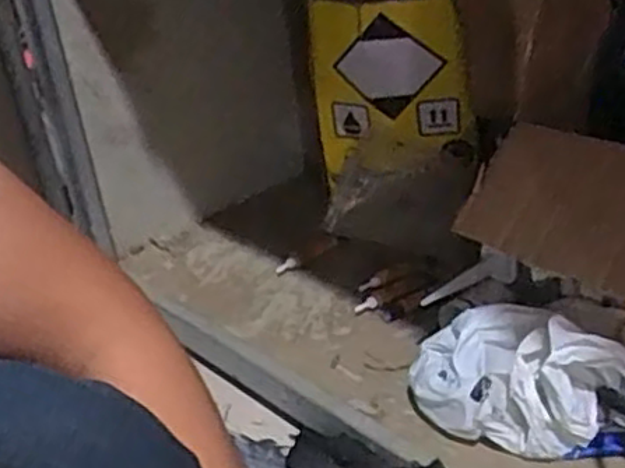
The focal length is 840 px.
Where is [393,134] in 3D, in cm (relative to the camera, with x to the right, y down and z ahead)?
(9.8, -12.0, 101.1)

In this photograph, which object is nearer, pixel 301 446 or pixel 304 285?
pixel 301 446

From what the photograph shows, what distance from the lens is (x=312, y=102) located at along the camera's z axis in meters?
1.03

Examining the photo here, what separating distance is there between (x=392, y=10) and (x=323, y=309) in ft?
1.09

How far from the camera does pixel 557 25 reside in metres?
0.84

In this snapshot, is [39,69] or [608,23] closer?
[608,23]

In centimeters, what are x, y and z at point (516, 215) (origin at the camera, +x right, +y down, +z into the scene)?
(16.8, -1.5, 68.5)

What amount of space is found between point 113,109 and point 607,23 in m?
0.55

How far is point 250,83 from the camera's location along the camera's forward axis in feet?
3.46

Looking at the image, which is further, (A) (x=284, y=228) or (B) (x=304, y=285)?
(A) (x=284, y=228)

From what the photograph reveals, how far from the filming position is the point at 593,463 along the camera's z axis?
66.9cm

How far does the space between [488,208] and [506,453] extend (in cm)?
20.5

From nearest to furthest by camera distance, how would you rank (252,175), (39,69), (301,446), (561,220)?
(561,220), (301,446), (39,69), (252,175)

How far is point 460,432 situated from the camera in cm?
69.9

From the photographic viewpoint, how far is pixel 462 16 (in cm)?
90.1

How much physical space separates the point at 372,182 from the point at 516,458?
45.0 cm

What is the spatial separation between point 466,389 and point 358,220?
1.254 ft

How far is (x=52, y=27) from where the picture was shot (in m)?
0.89

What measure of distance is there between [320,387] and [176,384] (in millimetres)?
480

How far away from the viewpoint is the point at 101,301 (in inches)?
12.08

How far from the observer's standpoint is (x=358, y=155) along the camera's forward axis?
1039 millimetres

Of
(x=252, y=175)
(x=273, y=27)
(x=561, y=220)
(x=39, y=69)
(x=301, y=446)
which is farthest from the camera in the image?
(x=252, y=175)

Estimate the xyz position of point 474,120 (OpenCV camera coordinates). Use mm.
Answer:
(188, -131, 966)
